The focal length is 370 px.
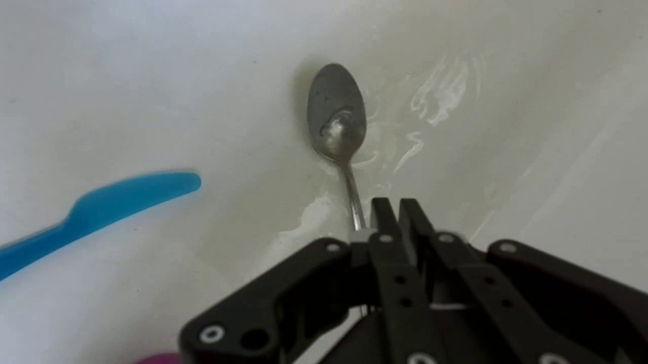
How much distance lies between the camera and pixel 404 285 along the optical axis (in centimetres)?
9.5

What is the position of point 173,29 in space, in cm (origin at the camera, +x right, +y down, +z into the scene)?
(-9.2, -9.3, 22.4)

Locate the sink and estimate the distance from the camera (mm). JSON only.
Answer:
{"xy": [122, 77], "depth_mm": 221}

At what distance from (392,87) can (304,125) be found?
69 mm

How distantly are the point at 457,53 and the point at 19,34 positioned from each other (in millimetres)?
273

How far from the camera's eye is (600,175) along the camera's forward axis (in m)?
0.31

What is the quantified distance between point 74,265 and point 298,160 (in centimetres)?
15.3

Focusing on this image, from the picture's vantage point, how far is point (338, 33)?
0.25 meters

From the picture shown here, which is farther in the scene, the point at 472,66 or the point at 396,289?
the point at 472,66

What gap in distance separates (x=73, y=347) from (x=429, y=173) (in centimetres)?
26.4

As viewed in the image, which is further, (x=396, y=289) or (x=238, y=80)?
(x=238, y=80)

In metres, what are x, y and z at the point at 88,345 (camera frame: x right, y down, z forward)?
(-0.151, 0.103, 0.236)

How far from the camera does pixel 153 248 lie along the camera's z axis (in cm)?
23.8

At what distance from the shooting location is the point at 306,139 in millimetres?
252

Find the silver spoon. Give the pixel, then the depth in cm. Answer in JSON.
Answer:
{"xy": [336, 118], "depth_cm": 24.8}

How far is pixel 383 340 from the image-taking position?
0.254 feet

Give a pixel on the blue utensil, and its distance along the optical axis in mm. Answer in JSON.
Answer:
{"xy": [102, 219], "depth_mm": 227}

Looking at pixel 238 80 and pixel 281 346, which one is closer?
pixel 281 346

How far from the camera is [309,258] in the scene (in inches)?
4.50

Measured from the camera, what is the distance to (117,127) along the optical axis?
0.22 m
